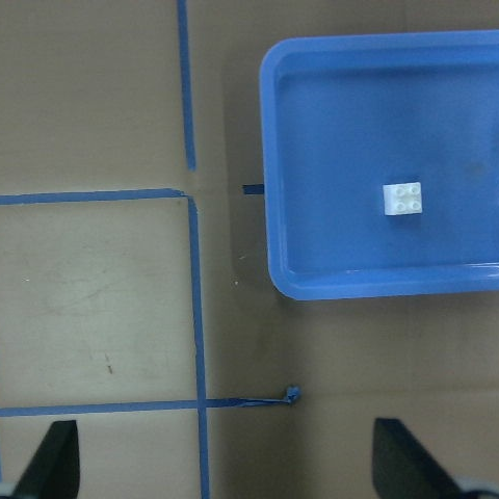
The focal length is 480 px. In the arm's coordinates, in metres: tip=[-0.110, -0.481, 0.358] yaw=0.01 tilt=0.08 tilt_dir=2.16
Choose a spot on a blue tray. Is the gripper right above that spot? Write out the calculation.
Blue tray: at (365, 113)
Where the gripper would land: (220, 289)
Offset right in the picture ~ 0.153 m
Offset up in the picture ~ 0.183 m
Picture right, in the arm's axes = (cos(yaw), sin(yaw)) = (cos(0.01), sin(0.01)) = (1.000, 0.010)
Picture up, in the arm's axes = (-sin(yaw), cos(yaw)) = (-0.010, 1.000)
Move = offset right * picture right + offset up * picture up = 0.153 * (1.000, 0.010) + 0.183 * (-0.010, 1.000) = (0.151, 0.185) m
Goal = tip + move = (-0.110, -0.481) + (0.151, 0.185) = (0.041, -0.296) m
Distance to move = sqrt(0.151**2 + 0.185**2) = 0.239 m
Lined up (within 0.02 m)? 0.239 >= 0.02, so no
